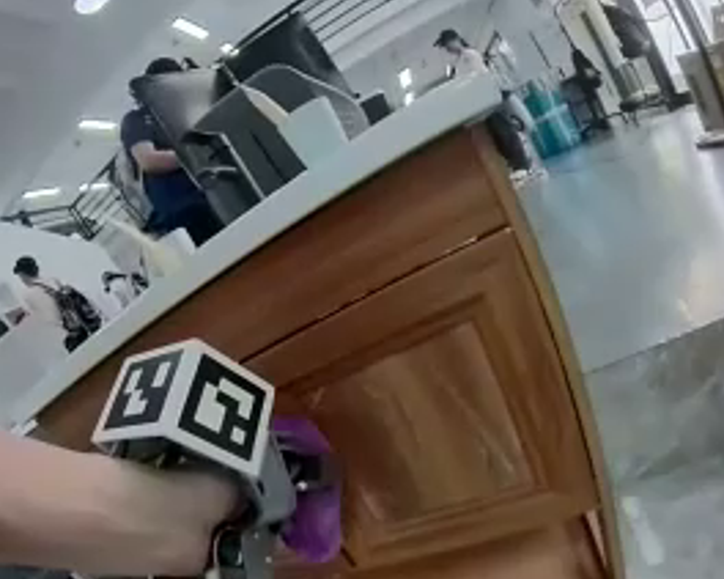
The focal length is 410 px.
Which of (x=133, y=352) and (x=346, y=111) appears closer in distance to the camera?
(x=133, y=352)

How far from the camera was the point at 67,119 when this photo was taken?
5.236 m

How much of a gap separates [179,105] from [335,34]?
498.0 centimetres

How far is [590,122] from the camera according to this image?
15.458 ft

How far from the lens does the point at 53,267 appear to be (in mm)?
4086

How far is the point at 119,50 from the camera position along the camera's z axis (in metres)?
5.160

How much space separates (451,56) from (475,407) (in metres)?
6.343

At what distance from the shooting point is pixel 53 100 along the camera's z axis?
4.953 meters

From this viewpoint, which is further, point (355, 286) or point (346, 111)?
point (346, 111)

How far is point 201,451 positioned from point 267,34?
5.663 ft

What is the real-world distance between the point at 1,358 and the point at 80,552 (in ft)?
6.297

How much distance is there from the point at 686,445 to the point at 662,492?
0.110m

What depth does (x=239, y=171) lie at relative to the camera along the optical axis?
63.4 centimetres

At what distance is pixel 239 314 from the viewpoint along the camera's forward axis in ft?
1.126

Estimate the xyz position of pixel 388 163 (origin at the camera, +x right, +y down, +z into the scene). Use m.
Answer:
(0.018, -0.084, 0.284)

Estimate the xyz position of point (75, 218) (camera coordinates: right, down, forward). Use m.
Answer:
(-4.366, -1.345, 5.743)

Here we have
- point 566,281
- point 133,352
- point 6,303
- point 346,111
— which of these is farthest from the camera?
point 6,303

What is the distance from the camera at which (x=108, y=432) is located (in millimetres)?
201

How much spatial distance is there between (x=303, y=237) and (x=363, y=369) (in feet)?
0.391

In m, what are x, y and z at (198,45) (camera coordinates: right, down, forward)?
(-2.211, -3.661, 5.674)

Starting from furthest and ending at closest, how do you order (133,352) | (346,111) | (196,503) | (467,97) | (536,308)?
(346,111), (133,352), (536,308), (467,97), (196,503)

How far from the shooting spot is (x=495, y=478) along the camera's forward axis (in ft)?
1.172

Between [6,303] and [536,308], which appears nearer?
[536,308]
